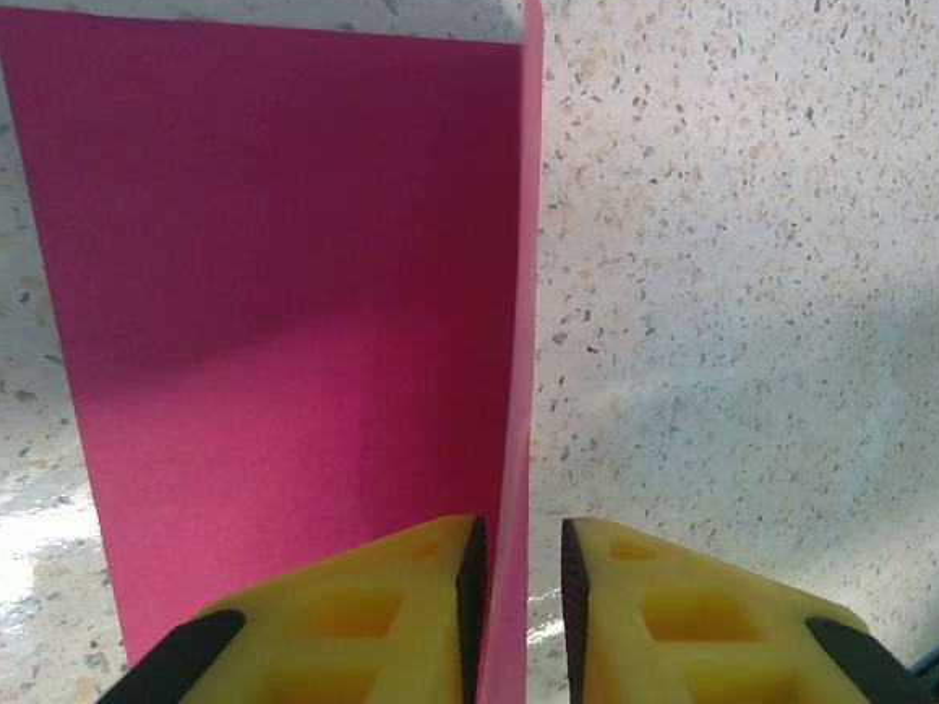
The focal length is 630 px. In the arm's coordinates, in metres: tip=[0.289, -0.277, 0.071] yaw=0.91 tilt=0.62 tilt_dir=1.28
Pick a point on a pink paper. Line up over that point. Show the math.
Pink paper: pixel (282, 218)
Going straight down, the gripper lands at: (377, 410)
Offset right in the picture ≈ -0.017 m
Offset up in the picture ≈ 0.044 m
Picture right, in the arm's axes = (cos(yaw), sin(yaw)) = (cos(0.91), sin(0.91)) = (0.614, 0.790)
Picture up, in the arm's axes = (-sin(yaw), cos(yaw)) = (-0.790, 0.614)
Move = offset right · picture right + offset up · picture up = -0.017 · (0.614, 0.790) + 0.044 · (-0.790, 0.614) = (-0.045, 0.014) m
Target = tip + move = (0.289, -0.277) + (-0.045, 0.014) = (0.244, -0.263) m
Distance to move = √((-0.045)² + 0.014²) = 0.047 m
Already lined up (within 0.02 m)? 0.047 ≥ 0.02, so no
